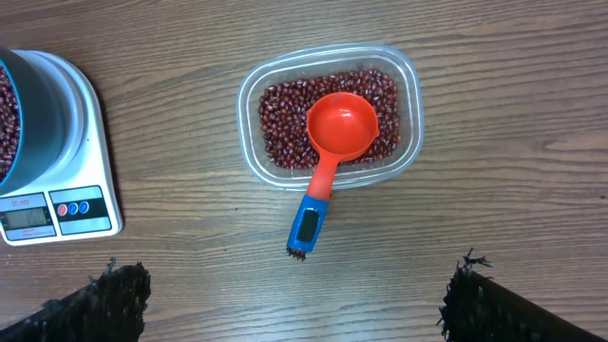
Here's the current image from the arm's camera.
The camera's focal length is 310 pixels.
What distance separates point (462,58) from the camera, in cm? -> 31.9 cm.
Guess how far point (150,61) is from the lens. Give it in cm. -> 35.6 cm.
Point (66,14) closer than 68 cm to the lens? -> Yes.
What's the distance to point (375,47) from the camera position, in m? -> 0.256 m.
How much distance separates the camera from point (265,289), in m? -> 0.361 m.
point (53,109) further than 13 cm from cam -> Yes.
